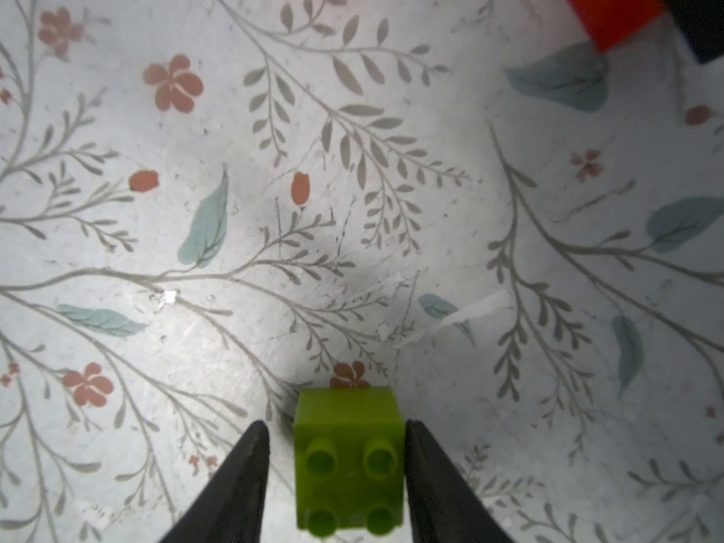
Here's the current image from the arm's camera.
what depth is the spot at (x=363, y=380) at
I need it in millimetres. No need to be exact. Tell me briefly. Roughly 105 millimetres from the viewpoint.
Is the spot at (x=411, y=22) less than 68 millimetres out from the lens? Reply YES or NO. NO
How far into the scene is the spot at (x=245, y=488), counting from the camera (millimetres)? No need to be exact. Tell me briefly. Maybe 71 millimetres.
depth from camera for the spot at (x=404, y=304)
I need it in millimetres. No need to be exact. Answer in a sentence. It's roughly 103 millimetres from the lens.
